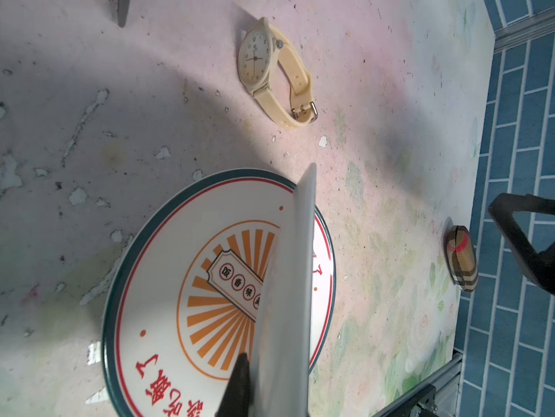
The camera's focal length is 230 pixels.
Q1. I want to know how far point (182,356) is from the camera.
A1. 13.2 centimeters

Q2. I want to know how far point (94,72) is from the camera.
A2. 11.3 centimeters

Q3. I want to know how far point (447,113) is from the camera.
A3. 43.3 centimeters

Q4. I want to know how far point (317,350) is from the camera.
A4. 20.1 centimeters

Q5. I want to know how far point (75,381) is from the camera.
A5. 10.9 centimeters

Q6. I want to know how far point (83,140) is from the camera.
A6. 11.1 centimeters

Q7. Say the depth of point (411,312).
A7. 38.4 centimeters

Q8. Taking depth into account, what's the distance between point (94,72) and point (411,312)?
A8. 46.6 centimeters

